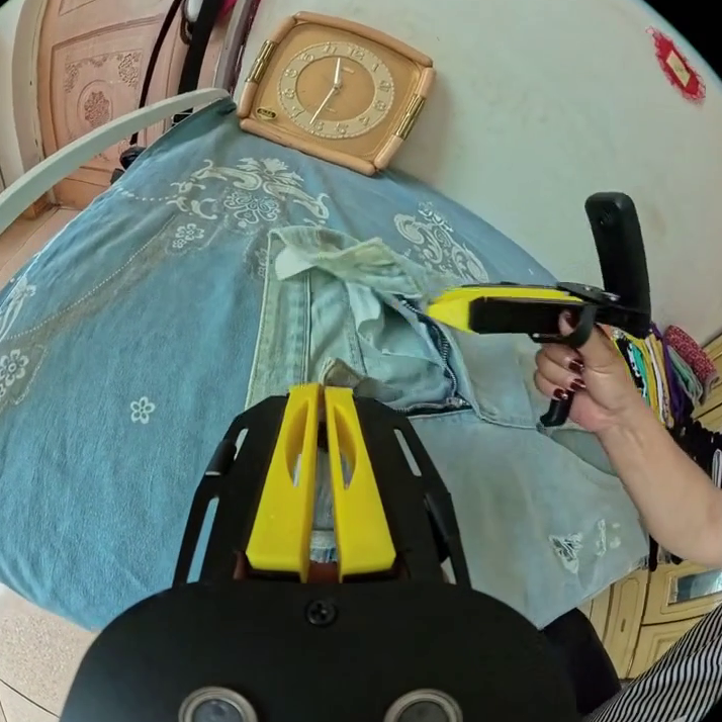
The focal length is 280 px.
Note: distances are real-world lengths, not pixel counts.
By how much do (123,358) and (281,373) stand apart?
0.12m

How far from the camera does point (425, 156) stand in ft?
1.85

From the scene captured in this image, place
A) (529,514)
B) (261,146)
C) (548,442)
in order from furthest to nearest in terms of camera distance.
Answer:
1. (261,146)
2. (548,442)
3. (529,514)

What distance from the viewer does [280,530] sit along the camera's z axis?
6.0cm

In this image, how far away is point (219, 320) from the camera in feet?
0.71

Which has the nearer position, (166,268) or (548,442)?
(166,268)

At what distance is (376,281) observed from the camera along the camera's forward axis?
258 millimetres

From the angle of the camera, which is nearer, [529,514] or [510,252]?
[529,514]

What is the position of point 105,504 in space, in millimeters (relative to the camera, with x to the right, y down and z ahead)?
(-155, 85, 112)

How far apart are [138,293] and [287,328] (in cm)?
13.6

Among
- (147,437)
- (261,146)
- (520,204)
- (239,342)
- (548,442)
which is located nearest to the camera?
(147,437)

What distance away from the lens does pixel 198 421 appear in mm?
170

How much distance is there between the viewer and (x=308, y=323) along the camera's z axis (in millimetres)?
241

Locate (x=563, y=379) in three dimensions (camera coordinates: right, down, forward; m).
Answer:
(0.174, 0.011, 0.211)

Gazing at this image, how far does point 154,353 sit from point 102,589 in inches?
6.72

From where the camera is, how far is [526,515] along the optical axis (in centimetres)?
25.3

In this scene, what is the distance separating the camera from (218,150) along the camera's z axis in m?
0.35

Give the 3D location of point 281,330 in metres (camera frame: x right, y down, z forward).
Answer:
(-0.065, -0.027, 0.230)

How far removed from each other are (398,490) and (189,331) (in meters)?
0.20

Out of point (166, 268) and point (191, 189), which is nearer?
point (166, 268)

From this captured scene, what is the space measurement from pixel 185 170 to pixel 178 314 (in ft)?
0.86

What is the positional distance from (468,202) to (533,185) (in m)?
0.18

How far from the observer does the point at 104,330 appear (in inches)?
6.42
